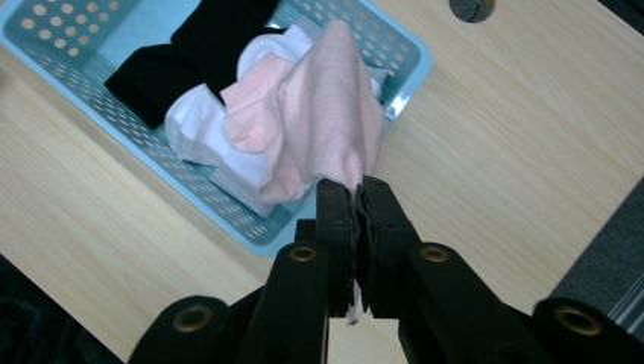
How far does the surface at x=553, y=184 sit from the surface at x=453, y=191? 0.104 meters
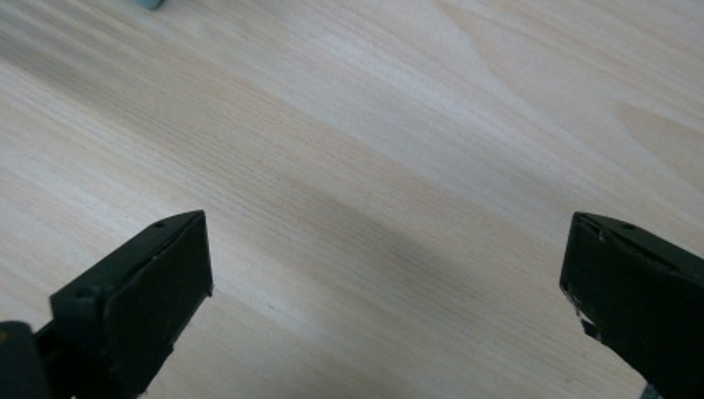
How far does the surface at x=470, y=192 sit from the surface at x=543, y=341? 0.066 meters
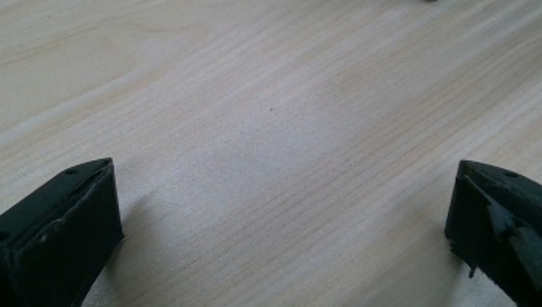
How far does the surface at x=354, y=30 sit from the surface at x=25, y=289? 0.175 meters
